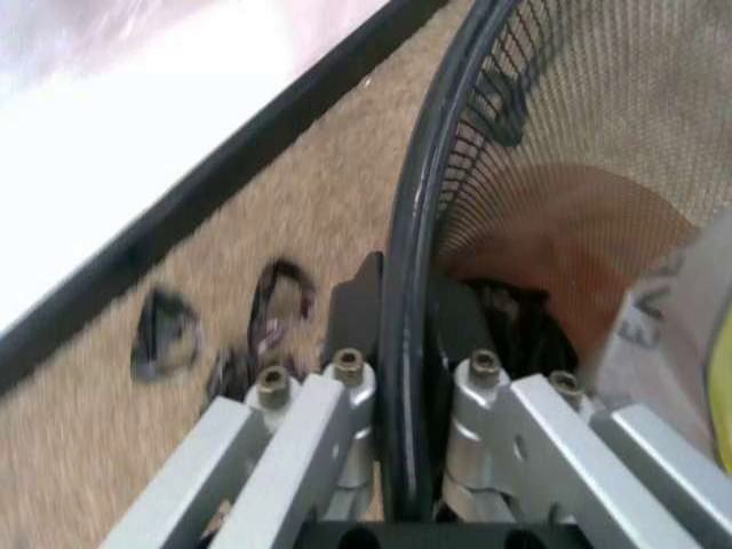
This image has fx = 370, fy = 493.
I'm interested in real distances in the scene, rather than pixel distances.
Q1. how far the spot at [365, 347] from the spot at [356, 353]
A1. 5mm

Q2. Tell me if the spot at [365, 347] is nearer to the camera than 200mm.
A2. Yes

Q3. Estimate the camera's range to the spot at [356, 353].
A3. 92mm

